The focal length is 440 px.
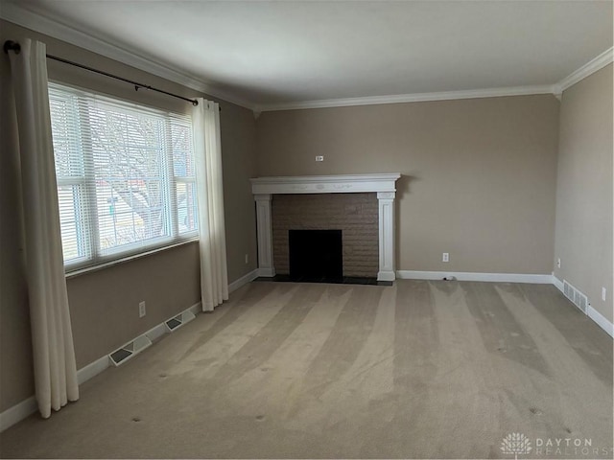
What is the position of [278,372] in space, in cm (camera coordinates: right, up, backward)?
(-20, -101, -311)

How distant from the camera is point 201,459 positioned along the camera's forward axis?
2.16 meters

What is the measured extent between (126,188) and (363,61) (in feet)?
7.34

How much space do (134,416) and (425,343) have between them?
7.26 feet

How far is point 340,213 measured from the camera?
232 inches

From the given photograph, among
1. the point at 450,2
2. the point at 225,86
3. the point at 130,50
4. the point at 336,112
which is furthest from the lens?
the point at 336,112

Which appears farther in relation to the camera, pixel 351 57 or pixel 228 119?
pixel 228 119

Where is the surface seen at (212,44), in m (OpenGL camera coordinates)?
(-0.69, 1.36, -3.23)

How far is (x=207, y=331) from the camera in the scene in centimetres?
398

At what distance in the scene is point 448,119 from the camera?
5504 mm

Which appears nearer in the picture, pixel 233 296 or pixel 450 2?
pixel 450 2

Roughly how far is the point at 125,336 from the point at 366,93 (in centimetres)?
378

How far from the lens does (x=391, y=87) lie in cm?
501

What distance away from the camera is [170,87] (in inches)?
160

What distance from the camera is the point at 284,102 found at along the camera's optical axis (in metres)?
5.77

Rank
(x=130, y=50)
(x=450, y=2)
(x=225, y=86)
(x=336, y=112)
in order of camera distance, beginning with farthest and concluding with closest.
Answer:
1. (x=336, y=112)
2. (x=225, y=86)
3. (x=130, y=50)
4. (x=450, y=2)

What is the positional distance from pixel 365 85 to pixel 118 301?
3333 mm

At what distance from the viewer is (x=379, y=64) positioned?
3926mm

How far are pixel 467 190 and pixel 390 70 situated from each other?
6.89ft

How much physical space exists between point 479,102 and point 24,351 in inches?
205

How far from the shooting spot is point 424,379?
2.95m

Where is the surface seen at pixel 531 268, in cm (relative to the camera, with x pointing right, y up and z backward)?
(278, -48, -546)

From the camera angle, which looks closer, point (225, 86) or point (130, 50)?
point (130, 50)
